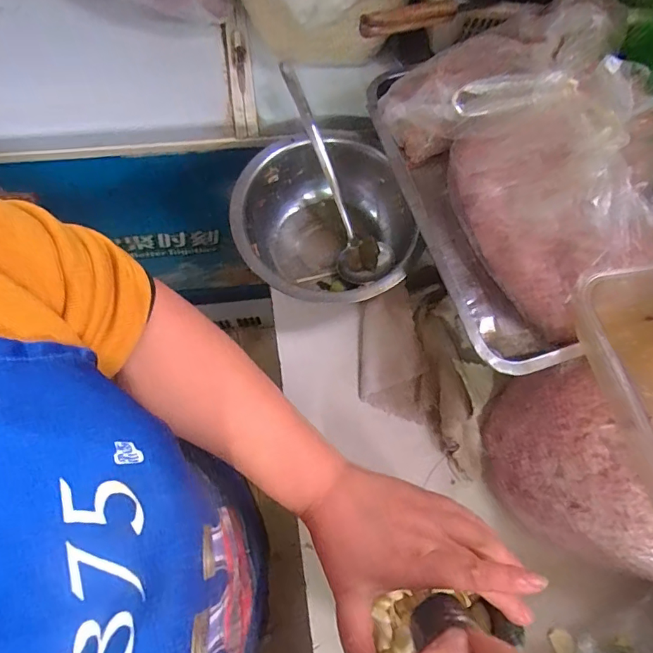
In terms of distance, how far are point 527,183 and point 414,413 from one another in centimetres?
27.0

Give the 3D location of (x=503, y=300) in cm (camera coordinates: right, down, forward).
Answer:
(18.4, -2.7, 49.0)

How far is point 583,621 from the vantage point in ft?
1.54

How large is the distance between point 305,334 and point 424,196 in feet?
0.72

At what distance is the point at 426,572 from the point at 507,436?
21.6 centimetres

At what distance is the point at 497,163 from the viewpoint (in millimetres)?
473

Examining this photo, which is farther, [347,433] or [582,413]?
[347,433]

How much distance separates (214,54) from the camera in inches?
25.73

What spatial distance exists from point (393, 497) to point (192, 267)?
0.74 m

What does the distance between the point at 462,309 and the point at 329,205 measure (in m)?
0.26

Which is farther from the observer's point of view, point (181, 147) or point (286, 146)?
point (181, 147)

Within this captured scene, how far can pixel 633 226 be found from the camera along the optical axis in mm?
412

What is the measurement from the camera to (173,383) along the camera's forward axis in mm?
326

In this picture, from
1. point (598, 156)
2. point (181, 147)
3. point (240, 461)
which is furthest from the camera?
point (181, 147)

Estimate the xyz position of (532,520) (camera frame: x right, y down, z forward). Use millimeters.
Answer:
(206, 194, 471)

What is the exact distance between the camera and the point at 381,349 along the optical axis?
57.0 centimetres

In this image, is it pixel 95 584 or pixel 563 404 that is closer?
pixel 95 584

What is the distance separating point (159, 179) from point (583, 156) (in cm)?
55.0

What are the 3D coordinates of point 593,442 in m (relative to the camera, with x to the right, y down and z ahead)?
(0.243, 0.106, 0.430)

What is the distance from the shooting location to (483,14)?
0.54m

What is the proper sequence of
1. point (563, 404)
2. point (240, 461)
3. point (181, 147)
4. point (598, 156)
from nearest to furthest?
1. point (240, 461)
2. point (598, 156)
3. point (563, 404)
4. point (181, 147)

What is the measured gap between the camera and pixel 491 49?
0.46 metres

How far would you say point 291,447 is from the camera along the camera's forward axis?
0.34 meters
